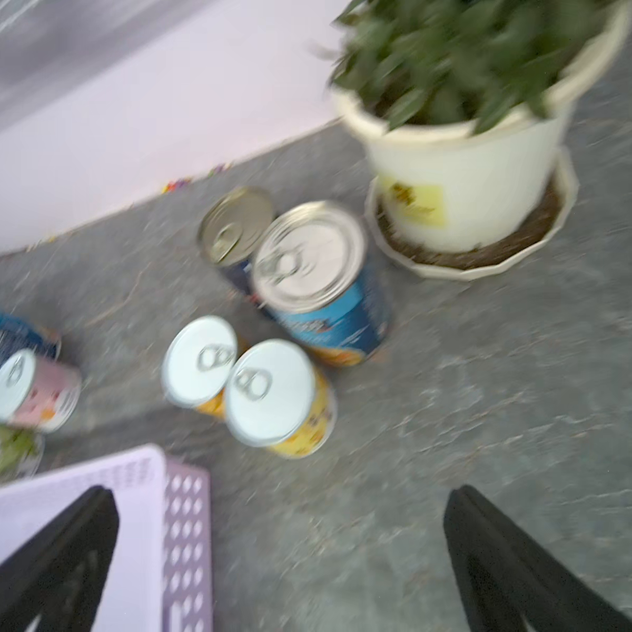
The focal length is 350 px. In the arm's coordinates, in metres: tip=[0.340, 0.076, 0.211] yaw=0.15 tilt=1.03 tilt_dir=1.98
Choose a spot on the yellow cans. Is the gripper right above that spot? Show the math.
Yellow cans: at (278, 398)
Spot straight below the gripper: (387, 518)
Offset right in the image ≈ -0.060 m
Offset up in the image ≈ 0.072 m
Image right, in the arm's axes = (cos(yaw), sin(yaw)) = (cos(0.15), sin(0.15)) = (0.989, 0.149)
Image up, in the arm's axes = (-sin(yaw), cos(yaw)) = (-0.149, 0.989)
Move = offset right × image right + offset up × image up = -0.060 × (0.989, 0.149) + 0.072 × (-0.149, 0.989) = (-0.070, 0.062) m
Target = tip + move = (0.340, 0.076) + (-0.070, 0.062) = (0.270, 0.138) m
Length of the move = √((-0.070)² + 0.062²) = 0.094 m
Lined up (within 0.02 m)? 0.094 ≥ 0.02, so no
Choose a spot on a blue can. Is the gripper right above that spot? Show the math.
Blue can: at (321, 279)
Spot straight below the gripper: (387, 518)
Offset right in the image ≈ -0.010 m
Offset up in the image ≈ 0.129 m
Image right, in the arm's axes = (cos(yaw), sin(yaw)) = (cos(0.15), sin(0.15)) = (0.989, 0.149)
Image up, in the arm's axes = (-sin(yaw), cos(yaw)) = (-0.149, 0.989)
Move = offset right × image right + offset up × image up = -0.010 × (0.989, 0.149) + 0.129 × (-0.149, 0.989) = (-0.029, 0.126) m
Target = tip + move = (0.340, 0.076) + (-0.029, 0.126) = (0.311, 0.202) m
Length of the move = √((-0.029)² + 0.126²) = 0.129 m
Lined up (within 0.02 m)? 0.129 ≥ 0.02, so no
